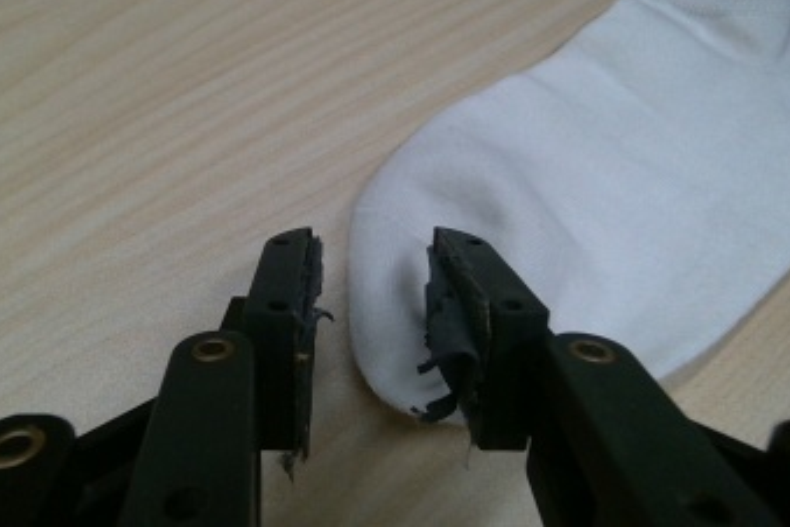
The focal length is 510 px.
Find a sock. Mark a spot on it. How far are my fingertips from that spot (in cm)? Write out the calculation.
Where the fingertips would meet: at (374, 281), depth: about 11.4 cm
Sock: at (628, 164), depth: about 13.6 cm
Forward = object depth - fingertip depth = 13.6 - 11.4 = 2.2 cm
Right of the fingertips: about 7.1 cm
Down from the fingertips: about -3.0 cm
Straight-line distance = sqrt(forward^2 + right^2 + down^2) = sqrt(2.2^2 + 7.1^2 + (-3.0)^2) = 8.0 cm
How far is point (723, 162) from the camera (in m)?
0.138
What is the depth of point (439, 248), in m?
0.097
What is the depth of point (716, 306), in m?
0.118
